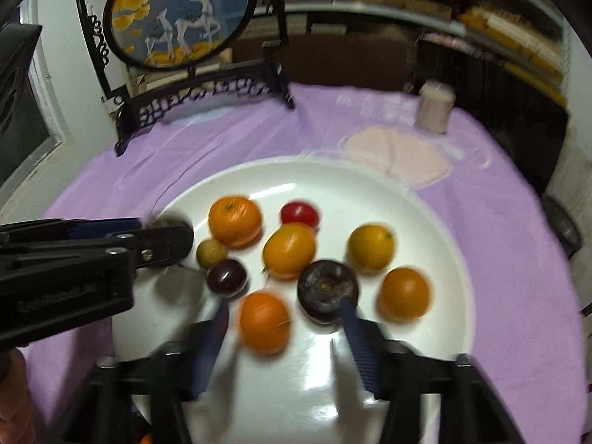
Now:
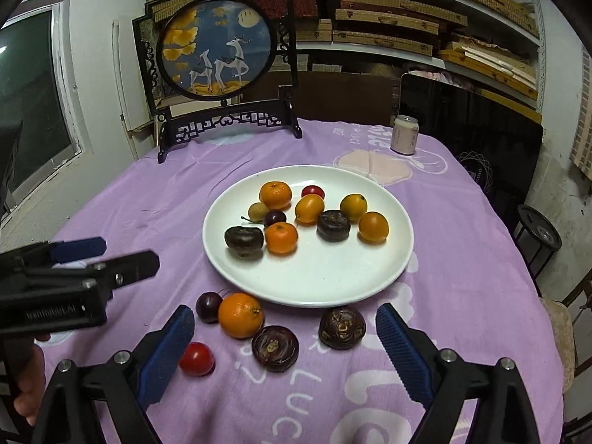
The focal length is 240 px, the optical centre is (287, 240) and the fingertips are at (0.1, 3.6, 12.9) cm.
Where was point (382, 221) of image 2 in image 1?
[421, 288]
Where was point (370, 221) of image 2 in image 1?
[402, 290]
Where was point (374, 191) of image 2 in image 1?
[405, 208]
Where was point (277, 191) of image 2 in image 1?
[235, 216]
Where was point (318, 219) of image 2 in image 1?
[305, 278]
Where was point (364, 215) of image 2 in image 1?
[391, 273]
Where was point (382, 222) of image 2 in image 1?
[421, 290]
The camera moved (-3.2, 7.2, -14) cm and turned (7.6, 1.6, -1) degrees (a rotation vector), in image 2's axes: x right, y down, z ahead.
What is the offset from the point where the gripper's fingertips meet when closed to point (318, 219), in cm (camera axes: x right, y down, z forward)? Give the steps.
In image 1: (305, 278)
Lens distortion: small
Without the rotation = (305, 278) rotated by (-7.6, -1.6, 1) degrees = (298, 312)
Shift in y = 312 - 219 = 93 px
Pixels from centre = 312 - 240 = 72 px
Depth = (focal length × move down - pixels from centre × move ahead) / shift = (240 × 7.2 - 72 × (-14)) / 93 = (1728 - (-1008)) / 93 = 2736 / 93 = 29.4 cm
Right of the camera ≈ 4.0 cm
Down from the camera ≈ -2.7 cm
From the fingertips = (right, down, depth) - fingertips = (4.0, -2.7, 29.4) - (0.1, 3.6, 12.9) = (3.9, -6.3, 16.5) cm
Would closing now pinch that exact spot? no
